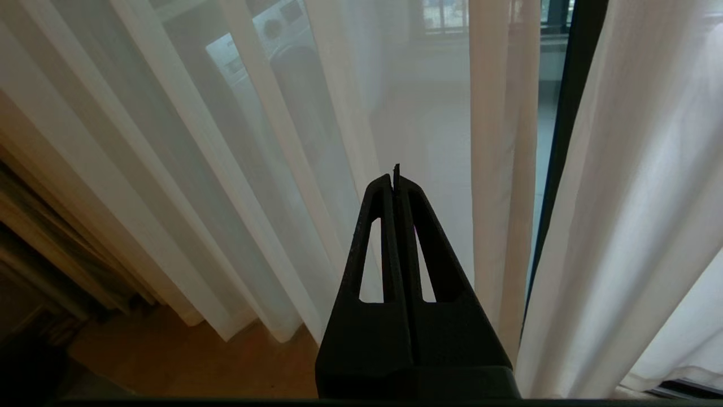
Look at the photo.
[request] How far away from the viewer does pixel (682, 379) sit, in cm?
[reply] 93.2 cm.
[request] Which is the more faraway one, pixel (234, 286) or pixel (184, 126)?
[reply] Pixel (234, 286).
[request] How much is the distance from pixel (184, 126) to pixel (682, 379), in cm?
[reply] 141.1 cm.
